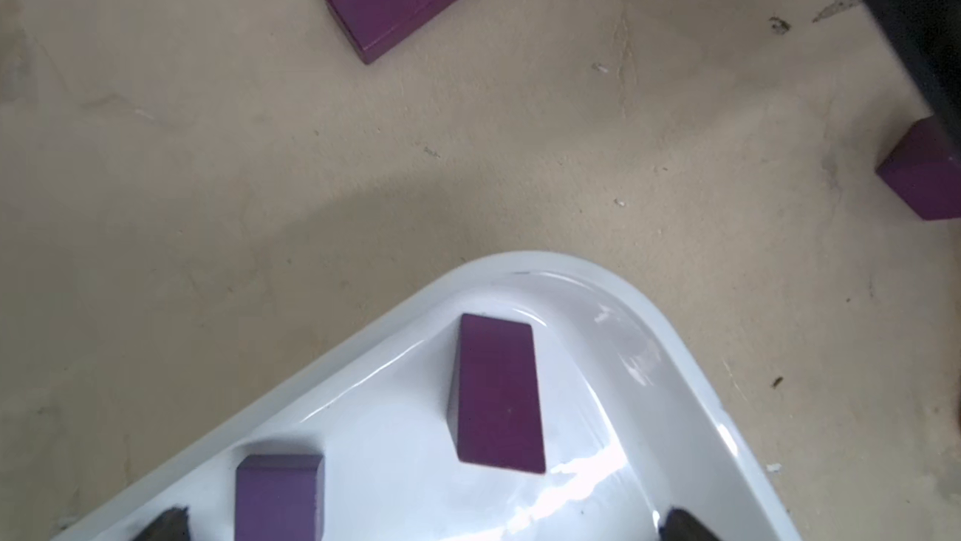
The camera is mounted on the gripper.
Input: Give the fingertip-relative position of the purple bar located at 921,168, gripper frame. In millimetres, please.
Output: 189 mm right, 28 mm up and 120 mm forward
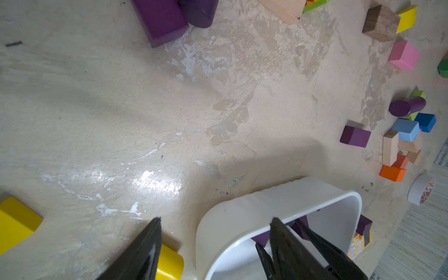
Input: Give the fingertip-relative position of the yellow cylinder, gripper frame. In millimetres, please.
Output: 50 mm left, 107 mm down and 29 mm forward
